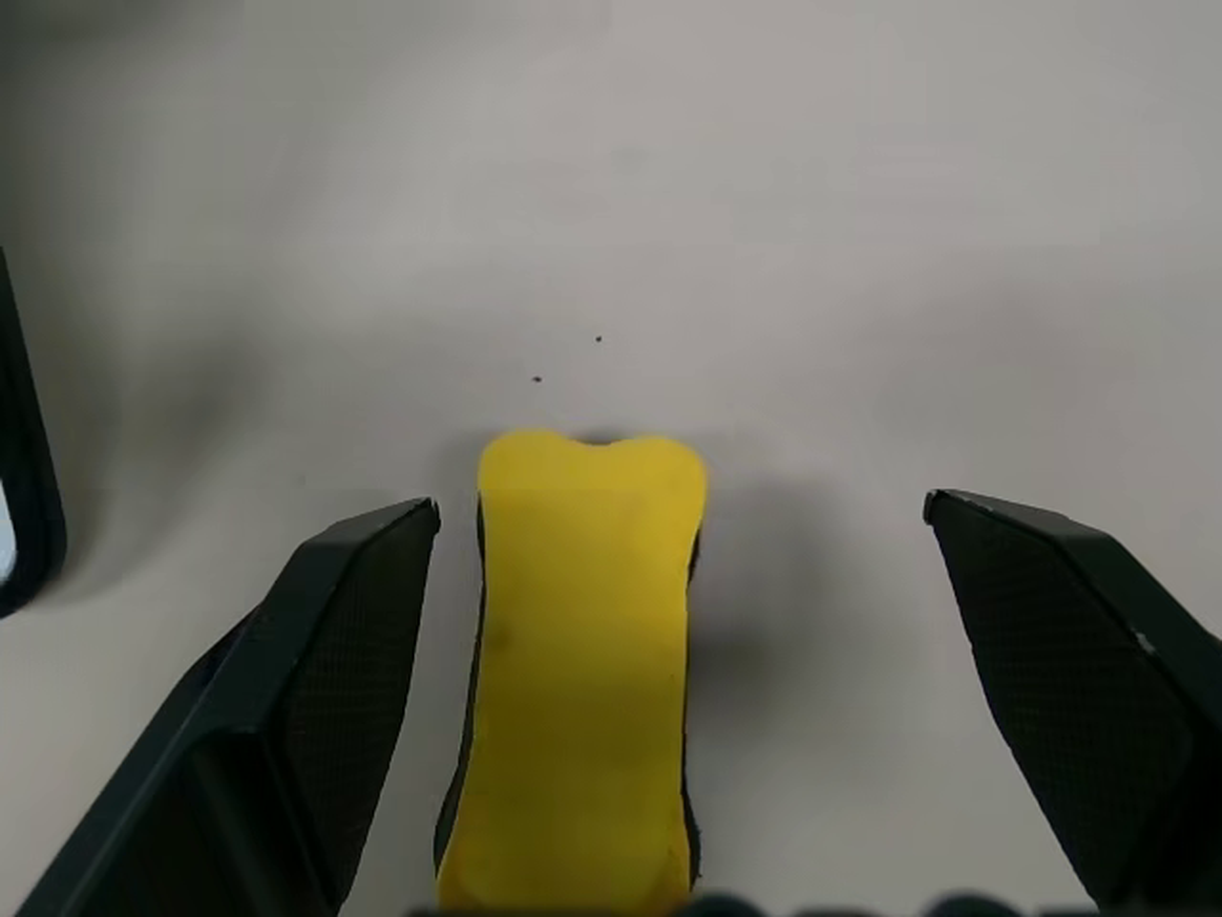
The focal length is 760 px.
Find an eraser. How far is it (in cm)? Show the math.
Location: (581, 661)
Opposite edges: (477, 667), (685, 679)
Apparent span = √((685 − 477)² + (679 − 667)²) = 208 px
Physical span ≈ 2.8 cm
Distance = focal length × physical span ÷ apparent span = 760 × 2.8 ÷ 208 = 10.2 cm
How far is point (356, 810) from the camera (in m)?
0.073
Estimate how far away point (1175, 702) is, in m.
0.060
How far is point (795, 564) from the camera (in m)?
0.120
